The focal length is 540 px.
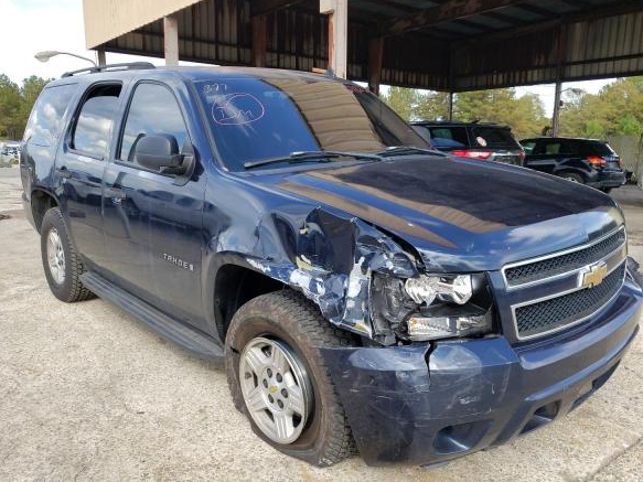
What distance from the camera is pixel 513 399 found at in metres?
1.92

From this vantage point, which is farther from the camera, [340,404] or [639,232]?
[639,232]

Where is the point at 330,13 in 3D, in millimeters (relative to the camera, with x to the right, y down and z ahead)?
(155, -3980, 9543)

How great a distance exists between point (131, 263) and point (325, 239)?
1.76 m

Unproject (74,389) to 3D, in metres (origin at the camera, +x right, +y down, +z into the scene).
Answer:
(-1.44, 0.87, 3.16)

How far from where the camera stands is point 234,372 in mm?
2663

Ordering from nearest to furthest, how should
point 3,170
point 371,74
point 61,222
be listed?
1. point 61,222
2. point 371,74
3. point 3,170

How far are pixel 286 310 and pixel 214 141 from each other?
1075 mm

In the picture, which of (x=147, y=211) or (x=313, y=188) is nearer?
(x=313, y=188)

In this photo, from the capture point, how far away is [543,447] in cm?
260

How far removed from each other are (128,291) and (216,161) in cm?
145

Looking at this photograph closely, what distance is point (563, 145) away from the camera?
46.1 ft

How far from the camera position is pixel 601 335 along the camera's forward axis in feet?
7.44

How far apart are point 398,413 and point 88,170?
2902mm

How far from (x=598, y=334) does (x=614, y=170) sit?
42.8 feet

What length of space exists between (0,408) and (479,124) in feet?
29.3

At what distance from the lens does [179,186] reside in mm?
2900

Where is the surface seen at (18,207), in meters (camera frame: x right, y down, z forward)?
(-6.28, -0.68, 11.29)

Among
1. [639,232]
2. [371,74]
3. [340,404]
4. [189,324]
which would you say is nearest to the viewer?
[340,404]

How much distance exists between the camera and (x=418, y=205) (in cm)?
223

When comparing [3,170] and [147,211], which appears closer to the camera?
[147,211]

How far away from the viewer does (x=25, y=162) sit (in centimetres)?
496

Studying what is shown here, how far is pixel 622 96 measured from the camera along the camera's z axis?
6509cm
